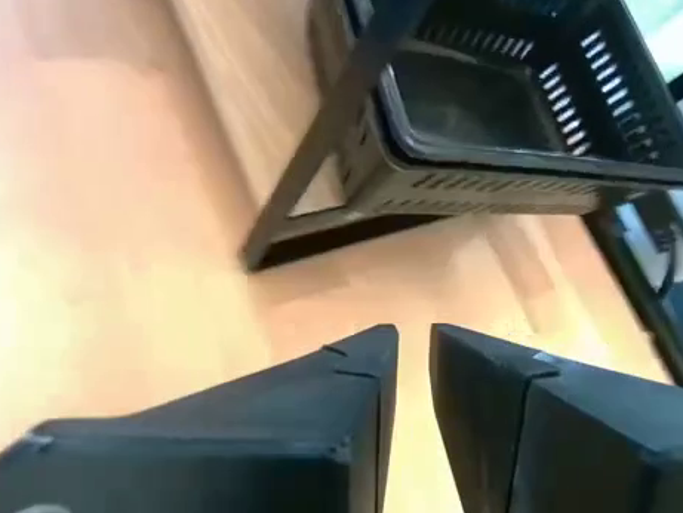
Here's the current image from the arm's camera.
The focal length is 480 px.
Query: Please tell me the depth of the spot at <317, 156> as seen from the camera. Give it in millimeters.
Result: roughly 154 millimeters
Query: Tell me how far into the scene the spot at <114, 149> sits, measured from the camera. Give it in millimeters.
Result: roughly 217 millimeters
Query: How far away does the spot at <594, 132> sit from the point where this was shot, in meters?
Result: roughly 0.226 meters
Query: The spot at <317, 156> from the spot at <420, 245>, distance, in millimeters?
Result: roughly 124 millimeters
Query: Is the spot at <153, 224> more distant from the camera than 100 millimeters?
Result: yep
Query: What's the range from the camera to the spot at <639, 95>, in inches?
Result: roughly 8.2 inches
